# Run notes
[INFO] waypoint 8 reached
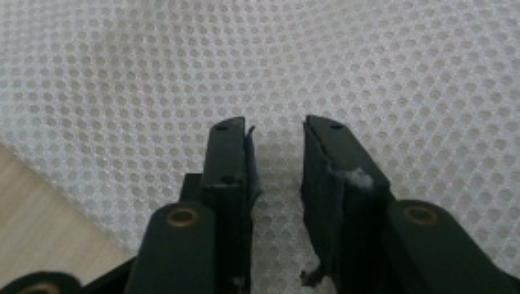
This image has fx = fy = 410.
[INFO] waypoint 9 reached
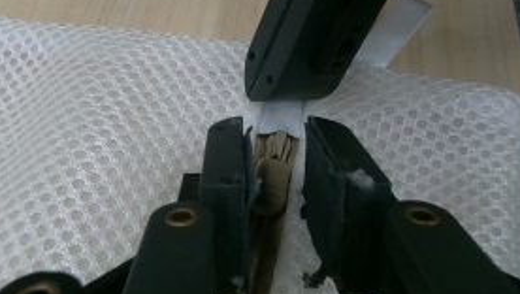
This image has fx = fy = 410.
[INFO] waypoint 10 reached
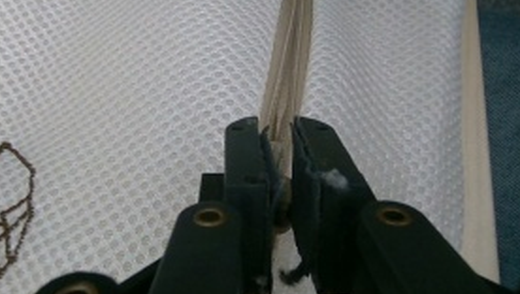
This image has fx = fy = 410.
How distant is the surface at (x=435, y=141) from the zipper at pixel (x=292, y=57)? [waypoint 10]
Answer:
6.2 cm
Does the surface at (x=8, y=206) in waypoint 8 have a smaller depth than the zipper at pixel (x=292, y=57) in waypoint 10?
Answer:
yes
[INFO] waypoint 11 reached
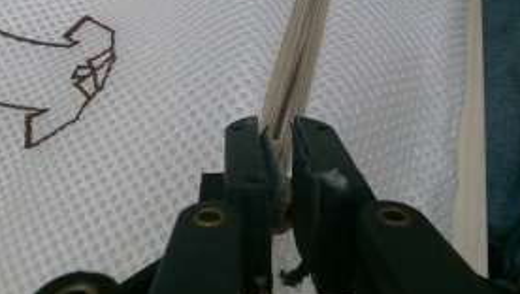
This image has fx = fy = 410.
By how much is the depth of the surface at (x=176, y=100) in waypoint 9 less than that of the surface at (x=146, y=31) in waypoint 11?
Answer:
5.3 cm
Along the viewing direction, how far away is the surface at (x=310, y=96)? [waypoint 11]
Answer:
16.3 cm
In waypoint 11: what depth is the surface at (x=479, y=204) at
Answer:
16.6 cm
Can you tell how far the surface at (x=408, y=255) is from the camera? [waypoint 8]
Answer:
6.2 cm
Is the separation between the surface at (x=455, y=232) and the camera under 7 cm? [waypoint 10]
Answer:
no
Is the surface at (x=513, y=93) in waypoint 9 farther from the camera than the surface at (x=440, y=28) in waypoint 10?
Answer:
no
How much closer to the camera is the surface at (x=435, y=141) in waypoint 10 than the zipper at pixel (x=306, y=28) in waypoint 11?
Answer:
3.2 cm
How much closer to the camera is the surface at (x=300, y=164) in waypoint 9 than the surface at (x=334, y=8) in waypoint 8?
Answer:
3.9 cm
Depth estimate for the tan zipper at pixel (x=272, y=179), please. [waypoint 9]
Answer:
10.2 cm
